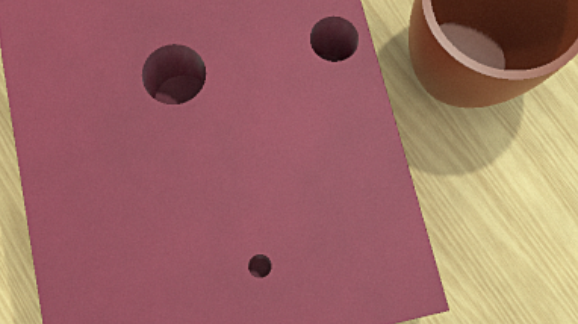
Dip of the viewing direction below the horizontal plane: 76°
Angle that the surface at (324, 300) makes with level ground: 0°
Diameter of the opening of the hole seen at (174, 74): 1.1 inches
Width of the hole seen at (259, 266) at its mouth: 0.4 inches
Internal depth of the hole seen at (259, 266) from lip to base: 0.5 inches
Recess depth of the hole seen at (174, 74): 1.5 inches
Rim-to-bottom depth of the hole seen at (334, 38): 1.8 inches
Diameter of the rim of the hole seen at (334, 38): 0.9 inches
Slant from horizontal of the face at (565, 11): 87°
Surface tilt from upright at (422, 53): 5°
